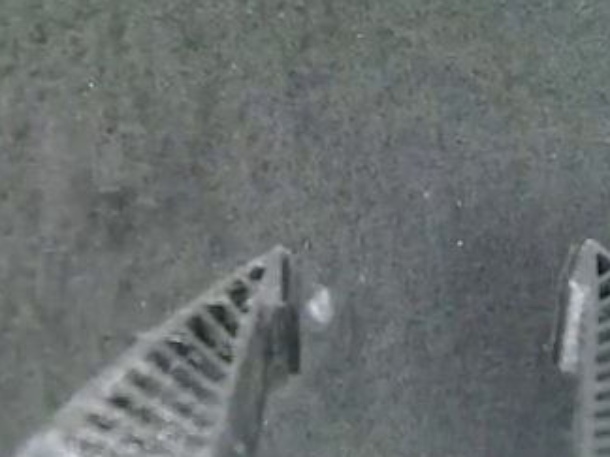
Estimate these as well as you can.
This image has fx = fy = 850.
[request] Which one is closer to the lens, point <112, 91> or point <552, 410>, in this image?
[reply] Point <552, 410>
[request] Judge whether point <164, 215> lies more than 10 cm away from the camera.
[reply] Yes
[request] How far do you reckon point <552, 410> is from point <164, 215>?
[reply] 8.6 cm
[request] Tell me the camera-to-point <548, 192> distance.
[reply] 16.7 cm
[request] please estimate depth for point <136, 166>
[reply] 18.4 cm
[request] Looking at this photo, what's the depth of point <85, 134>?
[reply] 18.8 cm
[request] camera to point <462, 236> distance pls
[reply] 16.8 cm
